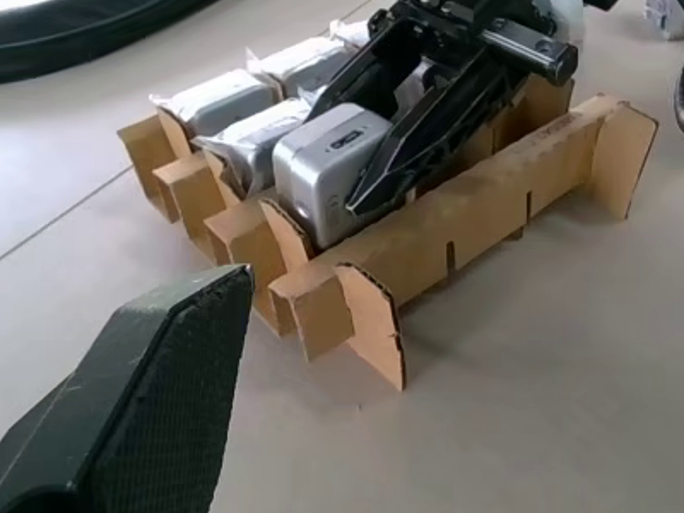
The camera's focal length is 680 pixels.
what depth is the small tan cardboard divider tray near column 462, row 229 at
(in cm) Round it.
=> Approximately 25 centimetres.
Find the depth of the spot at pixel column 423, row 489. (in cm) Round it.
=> Approximately 20 centimetres.
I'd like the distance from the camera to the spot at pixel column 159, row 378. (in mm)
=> Approximately 73 millimetres.
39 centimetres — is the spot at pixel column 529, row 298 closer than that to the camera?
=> Yes.
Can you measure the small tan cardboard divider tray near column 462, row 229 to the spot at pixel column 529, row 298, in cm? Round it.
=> Approximately 4 centimetres.
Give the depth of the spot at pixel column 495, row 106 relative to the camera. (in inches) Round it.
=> Approximately 9 inches.
